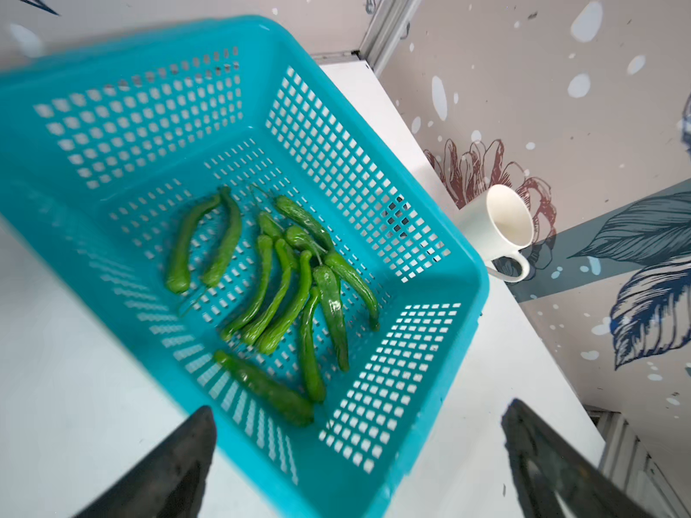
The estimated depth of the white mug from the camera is 35 cm.
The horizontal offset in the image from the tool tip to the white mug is 16 cm to the right.
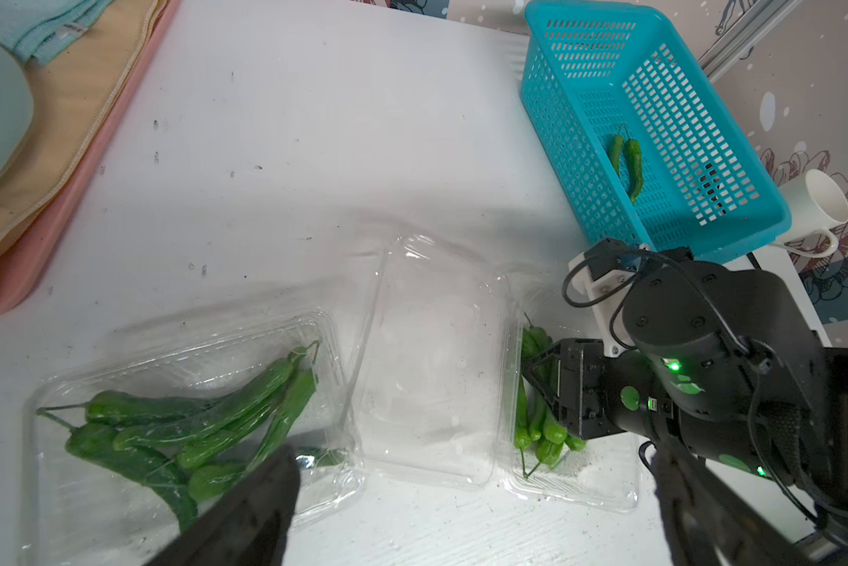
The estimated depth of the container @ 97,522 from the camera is 23 cm.
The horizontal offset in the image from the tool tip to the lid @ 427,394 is 4 cm to the left.
